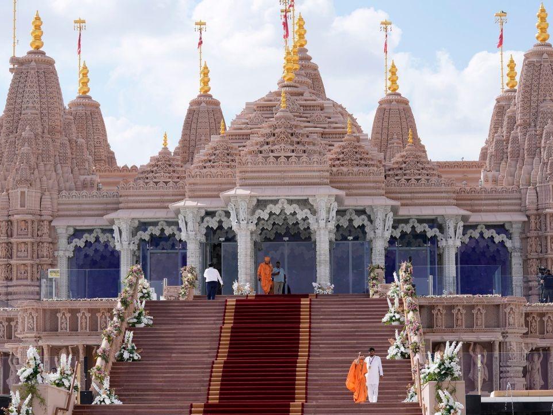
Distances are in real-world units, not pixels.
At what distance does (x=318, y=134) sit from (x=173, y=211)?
6.64 m

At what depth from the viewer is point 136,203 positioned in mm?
68276

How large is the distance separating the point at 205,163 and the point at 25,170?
842cm

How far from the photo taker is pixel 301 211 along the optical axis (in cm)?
6253

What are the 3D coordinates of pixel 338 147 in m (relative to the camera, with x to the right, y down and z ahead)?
(2.30, -2.24, 67.43)

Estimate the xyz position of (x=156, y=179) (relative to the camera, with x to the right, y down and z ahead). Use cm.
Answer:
(-456, -106, 6890)

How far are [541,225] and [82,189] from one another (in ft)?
62.3

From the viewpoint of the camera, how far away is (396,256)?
67604 millimetres

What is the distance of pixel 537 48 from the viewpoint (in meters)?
74.6

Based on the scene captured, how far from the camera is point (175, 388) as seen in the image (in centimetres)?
4676

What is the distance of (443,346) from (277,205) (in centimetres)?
936

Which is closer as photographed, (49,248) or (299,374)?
(299,374)

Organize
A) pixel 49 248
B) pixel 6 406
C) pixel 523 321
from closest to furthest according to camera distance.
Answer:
pixel 6 406
pixel 523 321
pixel 49 248

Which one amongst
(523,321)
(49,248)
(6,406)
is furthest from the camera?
(49,248)

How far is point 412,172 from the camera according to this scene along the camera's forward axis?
6860cm

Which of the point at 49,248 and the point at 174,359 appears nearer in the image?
the point at 174,359

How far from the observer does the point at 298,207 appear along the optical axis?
205ft

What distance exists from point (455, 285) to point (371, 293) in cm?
844

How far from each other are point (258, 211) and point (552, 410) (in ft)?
62.7

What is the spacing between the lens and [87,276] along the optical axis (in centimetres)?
6097

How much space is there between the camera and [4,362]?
199 ft

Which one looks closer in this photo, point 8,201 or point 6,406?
point 6,406

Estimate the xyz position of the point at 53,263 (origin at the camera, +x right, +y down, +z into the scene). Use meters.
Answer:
(-8.61, 2.14, 69.98)
